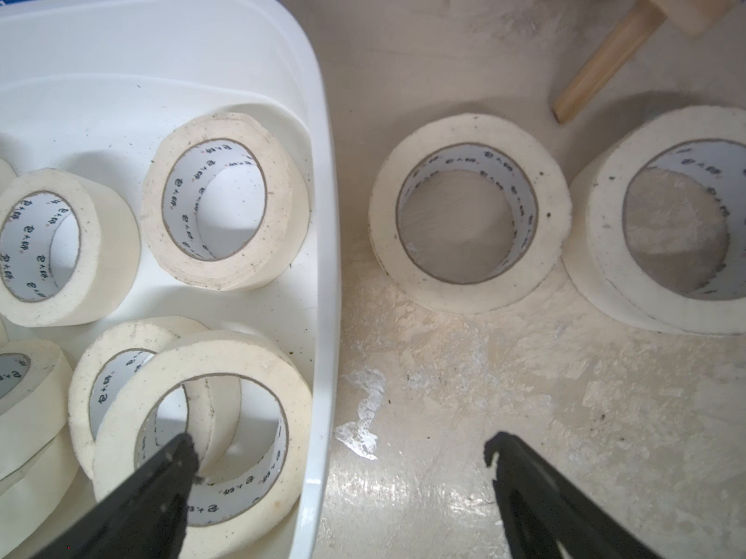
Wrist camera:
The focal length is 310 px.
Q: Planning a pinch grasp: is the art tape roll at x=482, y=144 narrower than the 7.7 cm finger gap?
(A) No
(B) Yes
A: A
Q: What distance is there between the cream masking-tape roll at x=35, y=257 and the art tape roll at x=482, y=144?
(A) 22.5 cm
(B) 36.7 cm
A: B
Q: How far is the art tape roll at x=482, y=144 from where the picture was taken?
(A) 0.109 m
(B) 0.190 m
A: B
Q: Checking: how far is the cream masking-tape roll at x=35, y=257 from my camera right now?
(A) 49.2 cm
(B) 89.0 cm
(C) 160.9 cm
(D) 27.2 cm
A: D
